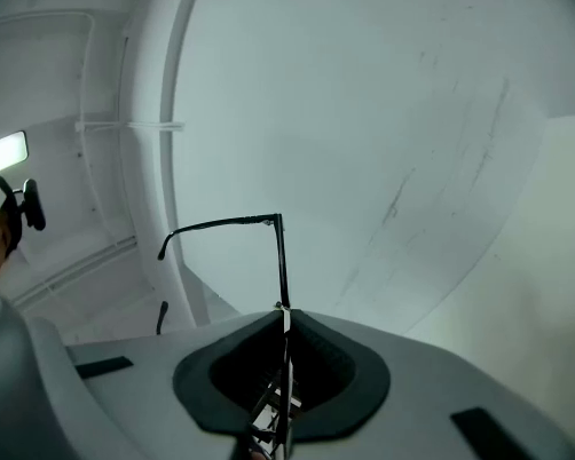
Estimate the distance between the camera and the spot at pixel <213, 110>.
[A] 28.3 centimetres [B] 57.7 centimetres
[B] 57.7 centimetres
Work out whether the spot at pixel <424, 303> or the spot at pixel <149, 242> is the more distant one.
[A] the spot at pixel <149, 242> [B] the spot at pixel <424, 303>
[A] the spot at pixel <149, 242>
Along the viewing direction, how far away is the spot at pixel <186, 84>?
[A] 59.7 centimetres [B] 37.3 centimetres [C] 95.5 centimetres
[A] 59.7 centimetres
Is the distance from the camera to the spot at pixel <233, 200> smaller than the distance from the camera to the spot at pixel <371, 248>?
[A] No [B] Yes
[A] No
